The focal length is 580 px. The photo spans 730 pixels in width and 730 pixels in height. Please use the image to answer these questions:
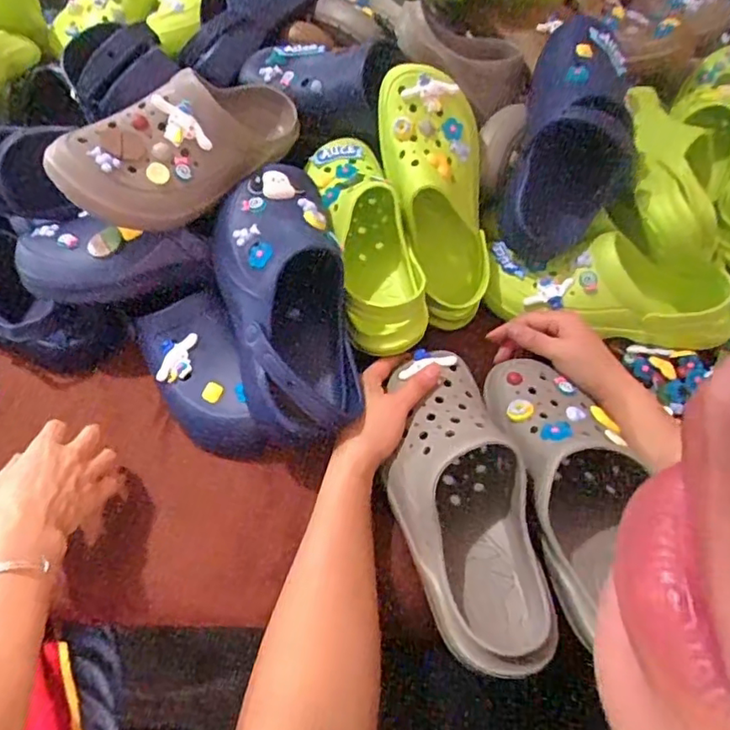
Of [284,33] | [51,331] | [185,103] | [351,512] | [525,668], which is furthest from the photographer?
[284,33]

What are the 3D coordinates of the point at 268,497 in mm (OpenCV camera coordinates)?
(-92, 125, 558)

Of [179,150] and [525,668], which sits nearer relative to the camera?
[525,668]

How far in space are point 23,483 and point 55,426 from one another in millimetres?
75

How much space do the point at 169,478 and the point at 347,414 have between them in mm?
190

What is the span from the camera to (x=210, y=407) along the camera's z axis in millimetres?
565

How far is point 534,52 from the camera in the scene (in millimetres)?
793

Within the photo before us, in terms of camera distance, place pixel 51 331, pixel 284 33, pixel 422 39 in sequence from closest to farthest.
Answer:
pixel 51 331, pixel 422 39, pixel 284 33

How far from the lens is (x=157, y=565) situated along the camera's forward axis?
1.730ft

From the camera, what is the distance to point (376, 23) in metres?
0.84

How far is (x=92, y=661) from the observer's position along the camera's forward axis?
1.795ft

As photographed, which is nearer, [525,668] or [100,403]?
[525,668]

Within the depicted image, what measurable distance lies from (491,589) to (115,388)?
0.44 meters

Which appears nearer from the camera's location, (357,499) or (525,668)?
(525,668)

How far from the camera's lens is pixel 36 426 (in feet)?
2.00

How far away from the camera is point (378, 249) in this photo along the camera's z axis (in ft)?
2.23

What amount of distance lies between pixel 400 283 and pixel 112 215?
0.30 metres

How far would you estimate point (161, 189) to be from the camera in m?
0.54

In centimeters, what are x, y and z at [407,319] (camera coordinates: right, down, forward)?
(4.2, -4.5, 57.3)

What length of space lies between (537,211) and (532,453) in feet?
1.20

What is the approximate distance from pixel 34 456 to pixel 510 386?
41.8 cm

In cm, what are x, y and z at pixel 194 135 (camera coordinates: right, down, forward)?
(-16.4, -22.1, 55.1)

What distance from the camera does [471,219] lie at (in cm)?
65.5
